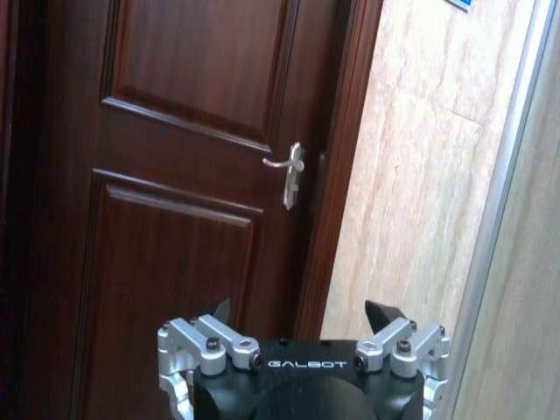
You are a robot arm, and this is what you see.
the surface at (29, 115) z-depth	61.8 cm
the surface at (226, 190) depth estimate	78.4 cm
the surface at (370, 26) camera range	69.9 cm
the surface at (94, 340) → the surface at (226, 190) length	46.6 cm
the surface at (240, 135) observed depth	77.4 cm
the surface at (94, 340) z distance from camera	76.7 cm
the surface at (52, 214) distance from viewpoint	69.5 cm
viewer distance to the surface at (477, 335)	86.5 cm
